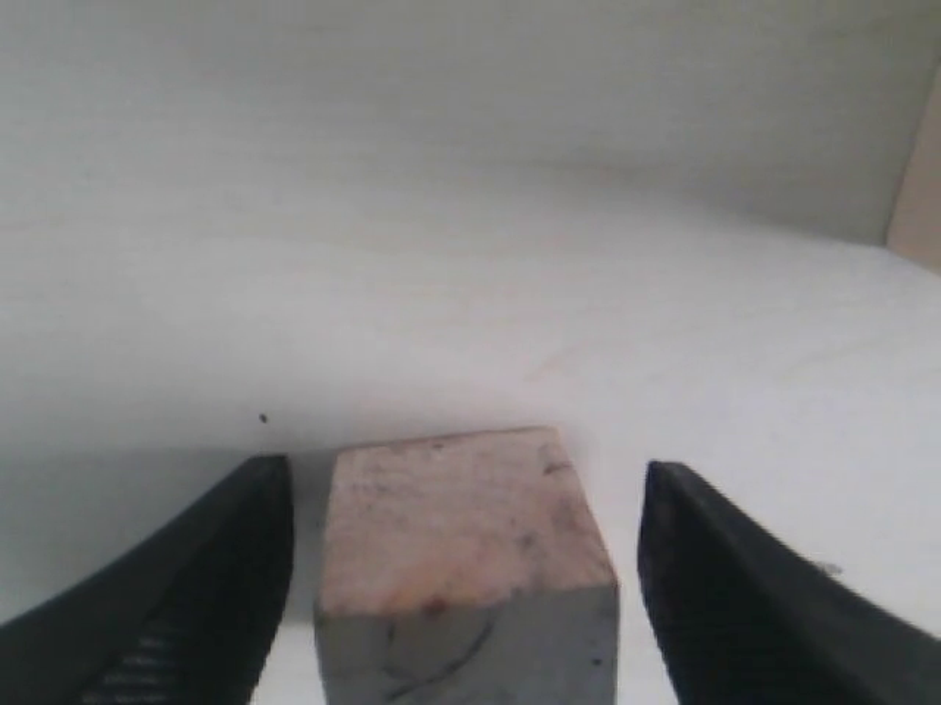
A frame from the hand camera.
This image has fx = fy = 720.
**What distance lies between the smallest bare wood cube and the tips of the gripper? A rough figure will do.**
approximately 0.03 metres

